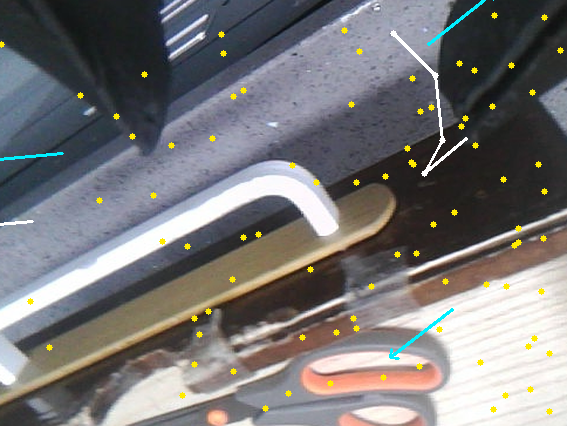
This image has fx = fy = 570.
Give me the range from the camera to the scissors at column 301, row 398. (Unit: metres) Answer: 0.272 meters.
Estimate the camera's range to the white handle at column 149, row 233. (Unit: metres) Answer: 0.194 meters.
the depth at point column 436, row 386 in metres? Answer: 0.259 meters.
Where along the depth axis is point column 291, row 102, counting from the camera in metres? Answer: 0.323 meters.
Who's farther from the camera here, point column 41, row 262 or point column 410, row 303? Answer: Point column 41, row 262.
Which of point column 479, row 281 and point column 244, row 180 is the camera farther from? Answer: Point column 244, row 180.
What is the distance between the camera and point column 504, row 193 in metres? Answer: 0.160 meters.
